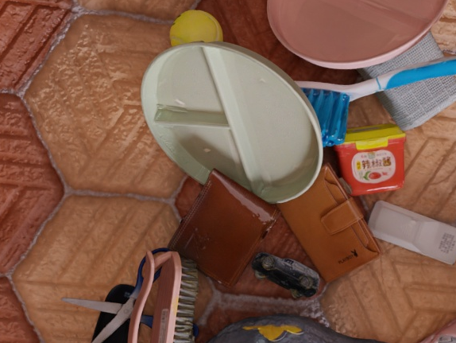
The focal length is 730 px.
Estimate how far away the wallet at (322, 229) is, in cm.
90.7
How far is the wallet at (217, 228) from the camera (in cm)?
90.6
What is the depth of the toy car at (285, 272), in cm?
92.4
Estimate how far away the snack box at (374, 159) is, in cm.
91.7
